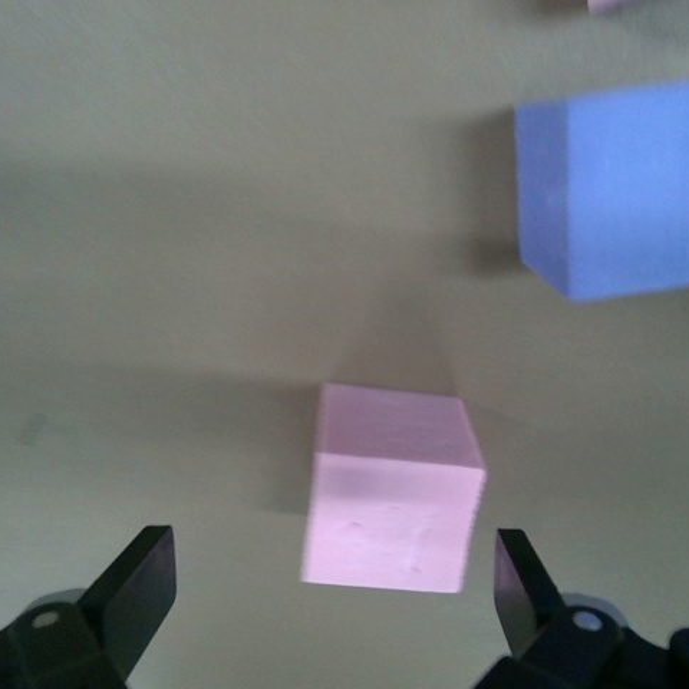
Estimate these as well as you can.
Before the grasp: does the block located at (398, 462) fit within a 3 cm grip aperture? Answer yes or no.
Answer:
No
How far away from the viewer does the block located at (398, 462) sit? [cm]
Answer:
Close to 19.1 cm.
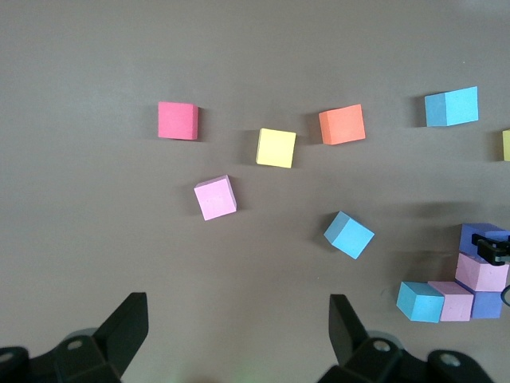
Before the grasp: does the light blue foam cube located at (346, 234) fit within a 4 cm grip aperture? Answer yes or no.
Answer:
No
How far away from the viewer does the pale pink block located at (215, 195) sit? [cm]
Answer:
Close to 55.4 cm.
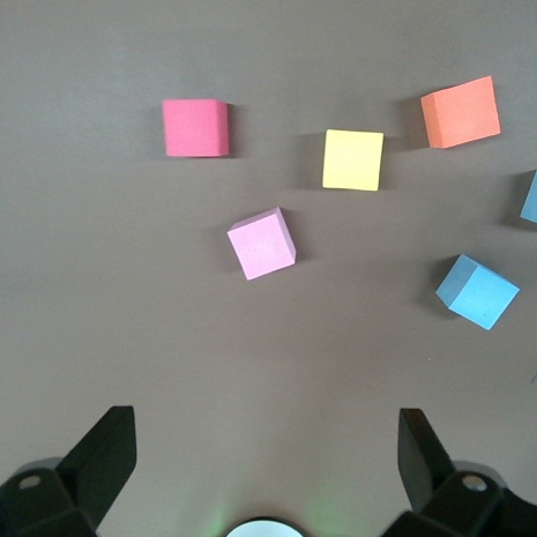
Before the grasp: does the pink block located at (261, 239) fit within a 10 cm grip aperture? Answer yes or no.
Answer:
Yes
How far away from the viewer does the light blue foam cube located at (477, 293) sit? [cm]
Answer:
Close to 52.6 cm.
